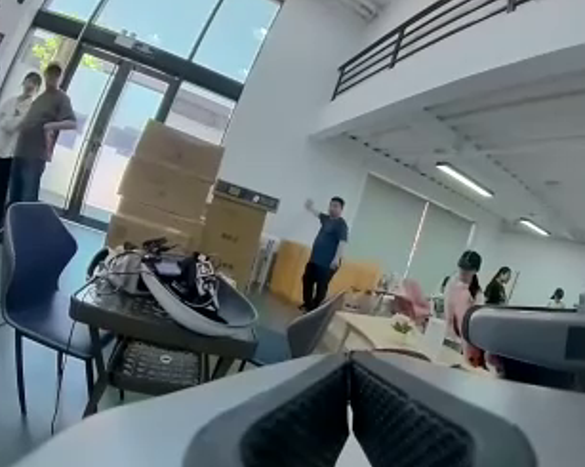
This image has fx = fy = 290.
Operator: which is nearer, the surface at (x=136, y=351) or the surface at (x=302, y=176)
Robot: surface at (x=136, y=351)
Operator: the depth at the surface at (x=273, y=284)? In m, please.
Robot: 4.25
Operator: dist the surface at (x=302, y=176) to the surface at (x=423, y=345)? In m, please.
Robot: 3.09
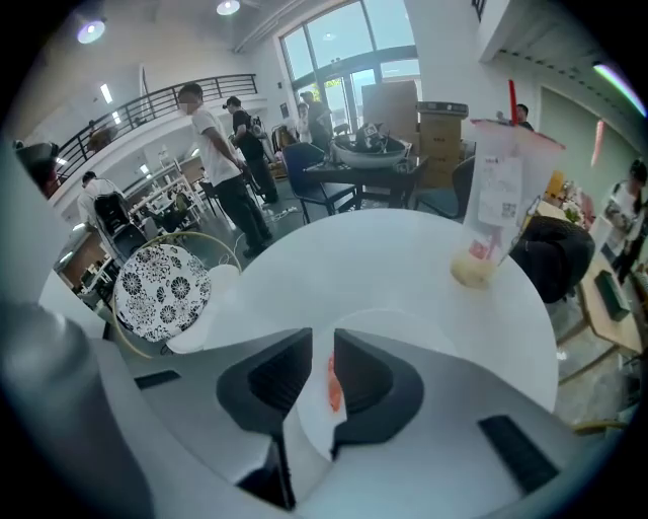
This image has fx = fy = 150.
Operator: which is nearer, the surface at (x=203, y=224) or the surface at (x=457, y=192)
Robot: surface at (x=457, y=192)
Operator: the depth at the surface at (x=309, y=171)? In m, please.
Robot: 0.81
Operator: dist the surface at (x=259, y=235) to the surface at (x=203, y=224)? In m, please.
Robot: 2.51
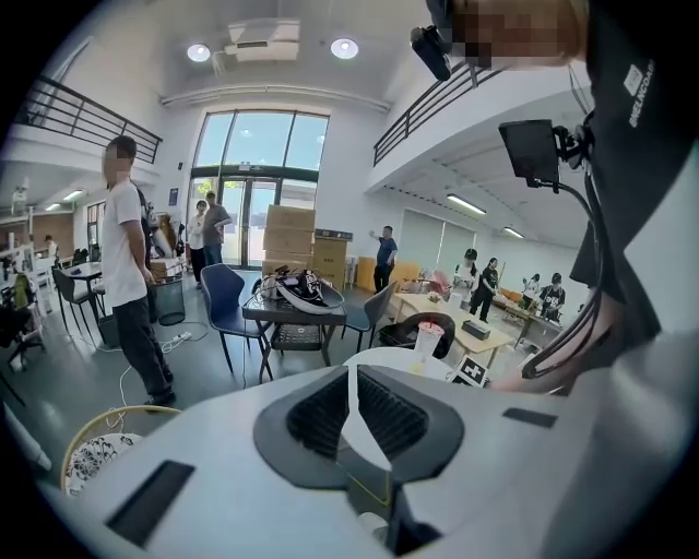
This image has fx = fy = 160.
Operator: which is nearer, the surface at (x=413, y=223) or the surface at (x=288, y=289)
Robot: surface at (x=288, y=289)
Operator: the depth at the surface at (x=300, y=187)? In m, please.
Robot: 3.73
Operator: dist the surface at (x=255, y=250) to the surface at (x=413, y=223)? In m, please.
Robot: 4.35
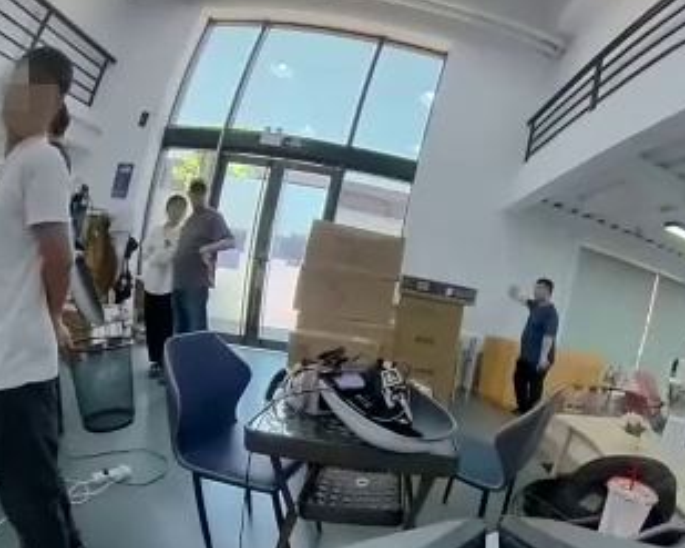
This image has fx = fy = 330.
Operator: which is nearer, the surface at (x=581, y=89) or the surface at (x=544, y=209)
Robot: surface at (x=581, y=89)
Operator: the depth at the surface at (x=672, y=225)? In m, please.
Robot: 2.06
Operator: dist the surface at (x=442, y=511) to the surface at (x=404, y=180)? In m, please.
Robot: 3.81
